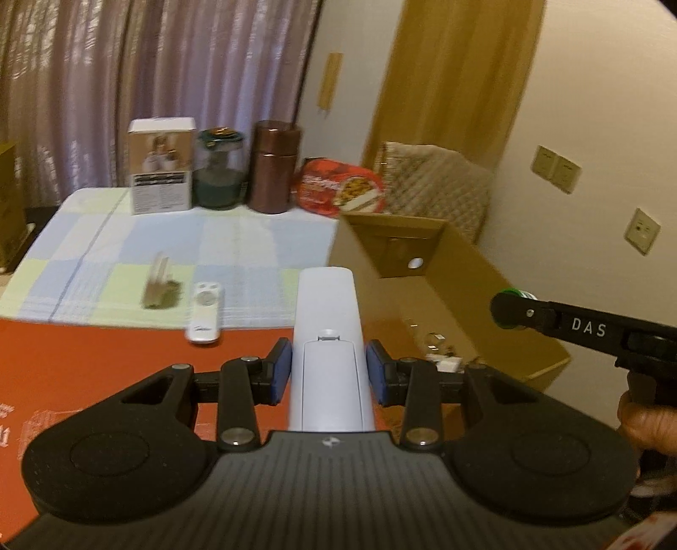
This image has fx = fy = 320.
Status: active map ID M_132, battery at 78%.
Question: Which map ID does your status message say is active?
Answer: The active map ID is M_132.

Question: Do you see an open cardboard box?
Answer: Yes, on the right.

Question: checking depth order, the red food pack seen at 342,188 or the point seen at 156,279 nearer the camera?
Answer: the point seen at 156,279

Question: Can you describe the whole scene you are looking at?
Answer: A black gripper holds a long white object over a table covered with a pastel checked cloth and an orange-red sheet. An open cardboard box sits on the right, while a small carton, a dark jar, a brown canister and a red package stand towards the back. Behind them are shiny curtains and a pale wall, and part of a hand and a black device marked DAS show at the right edge.

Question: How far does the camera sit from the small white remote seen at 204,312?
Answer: approximately 40.7 centimetres

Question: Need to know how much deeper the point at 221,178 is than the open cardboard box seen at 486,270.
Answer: approximately 16.7 centimetres

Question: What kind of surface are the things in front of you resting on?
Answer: A cloth-covered table.

